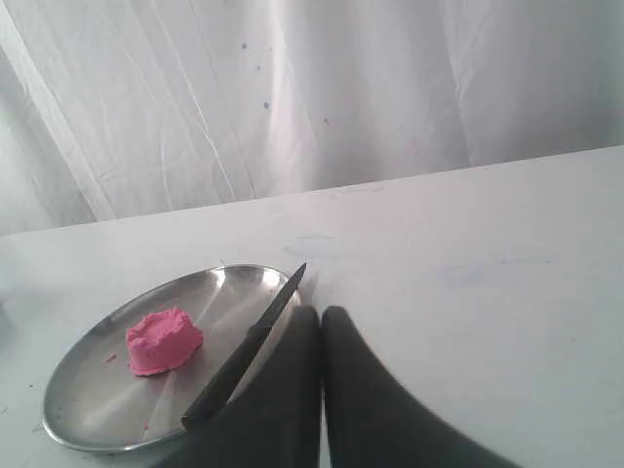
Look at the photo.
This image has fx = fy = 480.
| camera range gap the point at (416, 169) over the plate at (89, 410) | 352 millimeters |
| dough in frame | YES |
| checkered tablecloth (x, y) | no checkered tablecloth visible |
| the point at (387, 400) z distance from camera | 76 millimeters |
